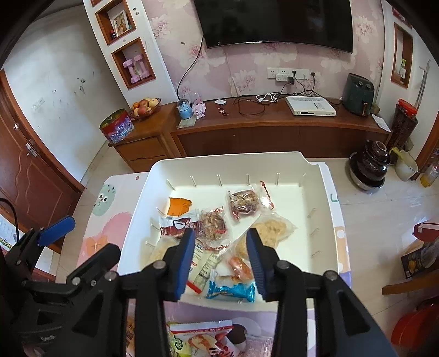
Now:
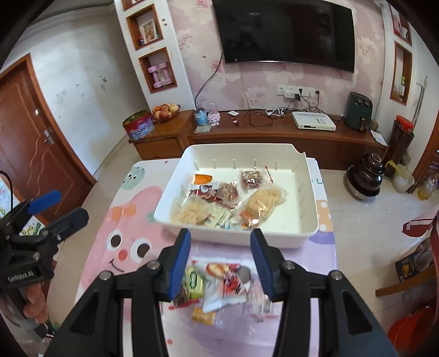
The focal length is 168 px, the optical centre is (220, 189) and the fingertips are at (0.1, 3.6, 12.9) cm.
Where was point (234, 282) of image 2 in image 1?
[225, 354]
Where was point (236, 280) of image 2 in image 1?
[227, 352]
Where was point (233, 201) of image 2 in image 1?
[219, 241]
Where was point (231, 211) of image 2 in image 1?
[217, 256]
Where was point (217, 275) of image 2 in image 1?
[202, 350]
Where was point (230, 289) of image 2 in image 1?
out of view
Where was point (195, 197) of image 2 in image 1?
[168, 238]
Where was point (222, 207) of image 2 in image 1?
[205, 251]
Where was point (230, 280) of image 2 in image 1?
[220, 353]
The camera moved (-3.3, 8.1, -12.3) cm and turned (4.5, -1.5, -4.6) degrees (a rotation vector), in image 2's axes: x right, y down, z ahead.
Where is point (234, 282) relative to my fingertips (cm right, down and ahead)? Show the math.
Match in image 1: (225, 354)
Lens distortion: too large to triangulate
Estimated depth ≈ 25.0 cm
Right of the camera ≈ 2.4 cm
Down from the camera ≈ 15.6 cm
Offset = (right, down, depth) - fingertips = (2.4, 15.6, 25.0) - (0.1, 3.6, 12.9) = (2.3, 12.0, 12.1) cm
Would closing now pinch that exact spot? no
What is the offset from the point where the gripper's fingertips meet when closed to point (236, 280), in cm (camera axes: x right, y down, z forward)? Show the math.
Match in image 1: (227, 352)
Lens distortion: too large to triangulate
Estimated depth ≈ 25.3 cm
Right of the camera ≈ 2.7 cm
Down from the camera ≈ 15.5 cm
Offset = (right, down, depth) - fingertips = (2.7, 15.5, 25.3) - (0.1, 3.6, 12.9) = (2.6, 11.9, 12.4) cm
Would closing now pinch that exact spot? no
